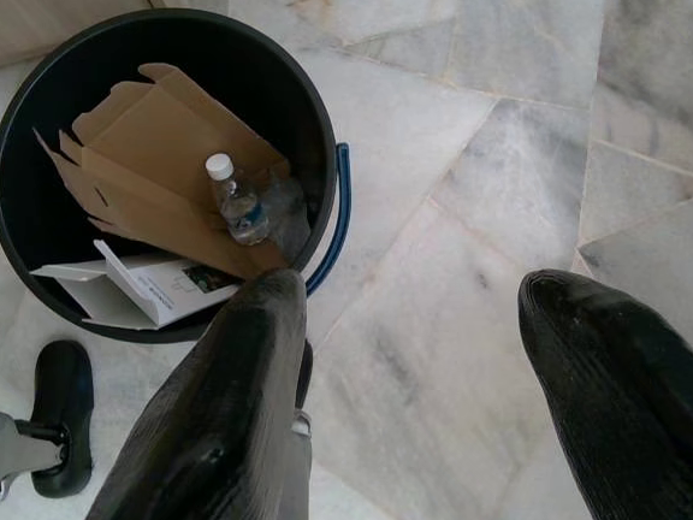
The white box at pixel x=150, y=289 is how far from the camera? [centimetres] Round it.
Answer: Roughly 40 centimetres.
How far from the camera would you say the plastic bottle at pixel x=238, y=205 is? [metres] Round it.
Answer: Roughly 0.58 metres.
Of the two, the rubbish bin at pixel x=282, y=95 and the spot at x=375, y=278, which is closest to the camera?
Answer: The rubbish bin at pixel x=282, y=95.
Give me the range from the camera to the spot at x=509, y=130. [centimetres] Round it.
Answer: Roughly 74 centimetres.
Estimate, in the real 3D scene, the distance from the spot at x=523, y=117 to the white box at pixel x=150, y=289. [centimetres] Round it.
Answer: Roughly 61 centimetres.
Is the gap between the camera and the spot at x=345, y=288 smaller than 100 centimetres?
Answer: Yep.
